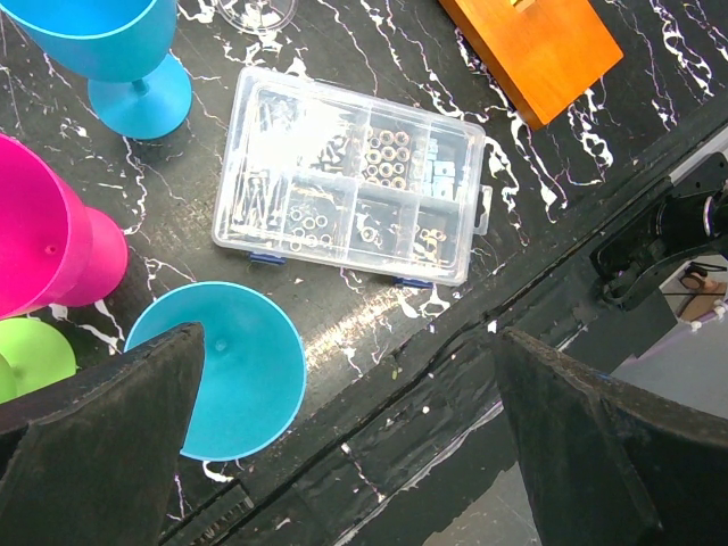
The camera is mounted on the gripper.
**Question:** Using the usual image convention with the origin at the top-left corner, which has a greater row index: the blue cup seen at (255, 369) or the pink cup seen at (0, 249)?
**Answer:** the blue cup

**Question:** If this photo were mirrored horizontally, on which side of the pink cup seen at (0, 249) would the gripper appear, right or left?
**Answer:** left

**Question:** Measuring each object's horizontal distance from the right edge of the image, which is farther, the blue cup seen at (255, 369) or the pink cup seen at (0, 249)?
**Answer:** the pink cup

